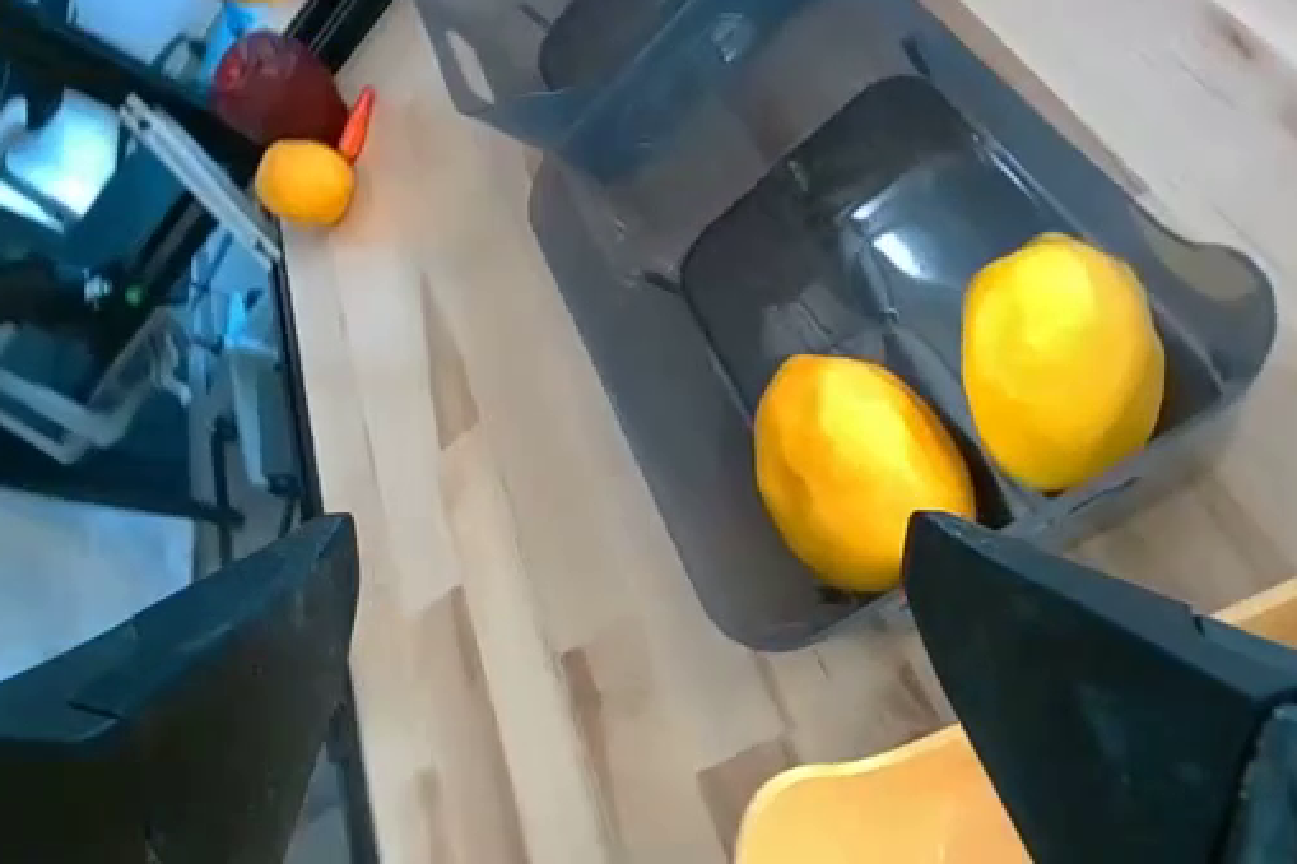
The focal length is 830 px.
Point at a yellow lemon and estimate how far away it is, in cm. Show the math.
Pixel: (862, 465)
Edge pixels: (777, 529), (921, 403)
Apparent span = sqrt((921 - 777)^2 + (529 - 403)^2) = 191 px
Actual span: about 5.5 cm
Distance = focal length * actual span / apparent span = 830 * 5.5 / 191 = 23.9 cm
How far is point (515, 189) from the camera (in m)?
0.440
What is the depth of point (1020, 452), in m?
0.210
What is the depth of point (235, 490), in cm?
231.3
